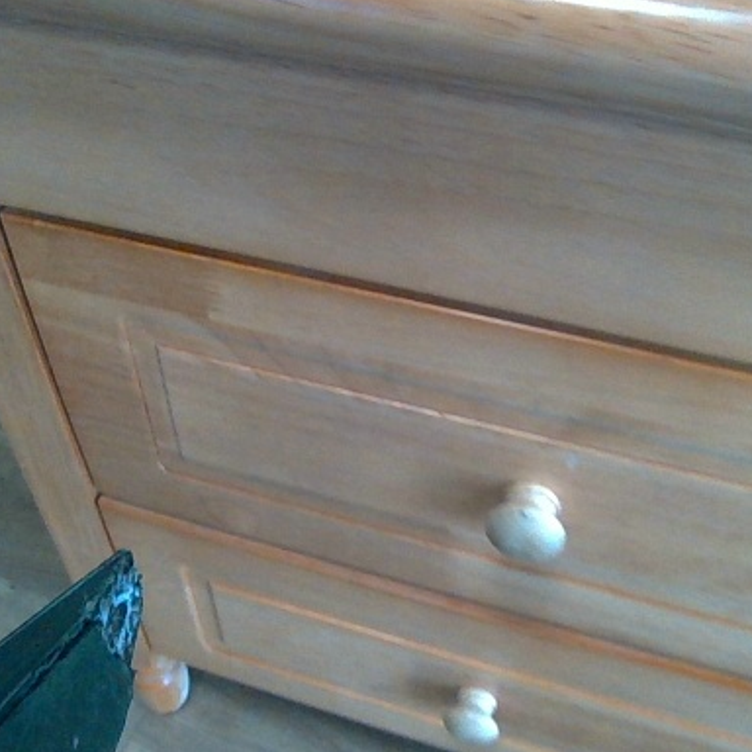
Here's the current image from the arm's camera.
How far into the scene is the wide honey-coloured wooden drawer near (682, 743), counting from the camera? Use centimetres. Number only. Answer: 34.4
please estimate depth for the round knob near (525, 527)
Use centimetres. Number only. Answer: 24.4
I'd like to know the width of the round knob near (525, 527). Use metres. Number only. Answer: 0.023
